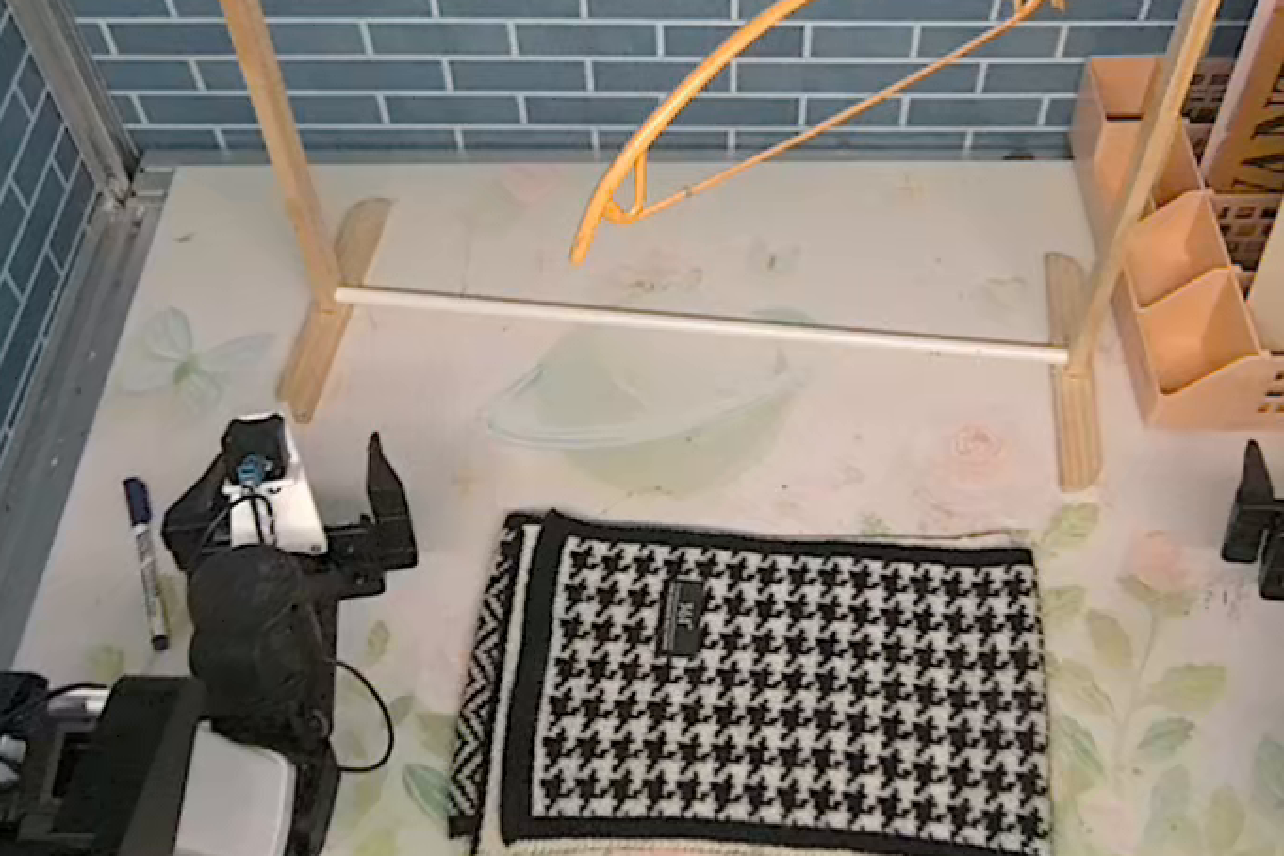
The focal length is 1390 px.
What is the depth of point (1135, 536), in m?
1.003
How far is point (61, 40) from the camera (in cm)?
114.1
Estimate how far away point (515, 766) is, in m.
0.871
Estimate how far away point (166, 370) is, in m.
1.086
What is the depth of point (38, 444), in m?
1.091
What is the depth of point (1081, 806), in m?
0.880
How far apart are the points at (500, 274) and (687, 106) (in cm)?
40.5
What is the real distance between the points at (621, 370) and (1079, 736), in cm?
43.0
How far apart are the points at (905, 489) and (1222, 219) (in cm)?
33.7
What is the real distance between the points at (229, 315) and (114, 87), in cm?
26.4
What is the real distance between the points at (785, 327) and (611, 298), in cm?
14.3
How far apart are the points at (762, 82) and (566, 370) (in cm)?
32.1
